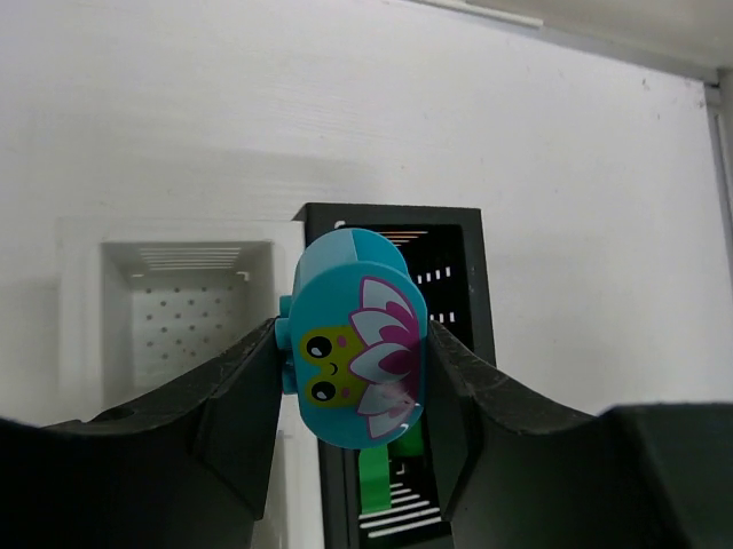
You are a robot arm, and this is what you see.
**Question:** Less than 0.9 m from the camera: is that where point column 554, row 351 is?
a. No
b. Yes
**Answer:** b

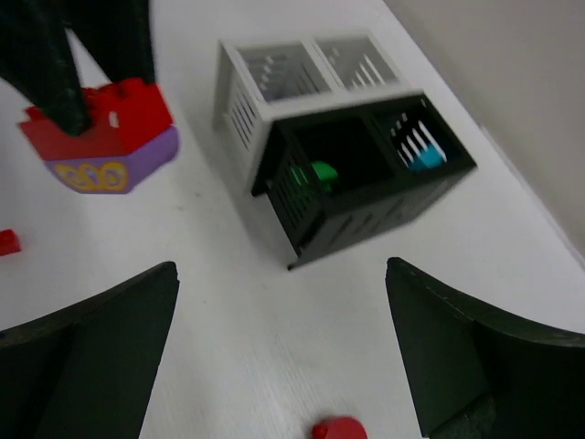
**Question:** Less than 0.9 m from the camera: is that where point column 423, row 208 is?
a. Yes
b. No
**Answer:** a

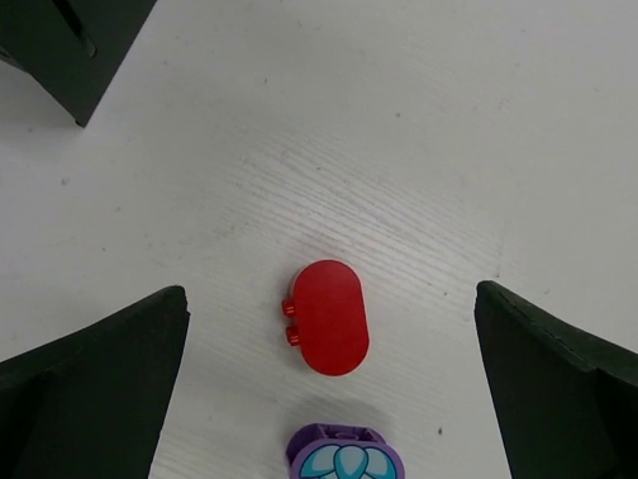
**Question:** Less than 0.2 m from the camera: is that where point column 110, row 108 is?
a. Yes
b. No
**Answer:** b

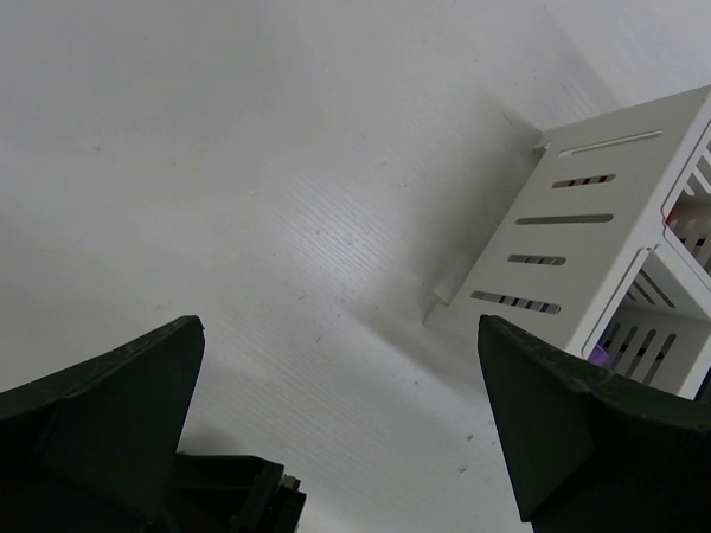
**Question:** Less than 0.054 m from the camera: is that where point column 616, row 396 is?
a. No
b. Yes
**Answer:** a

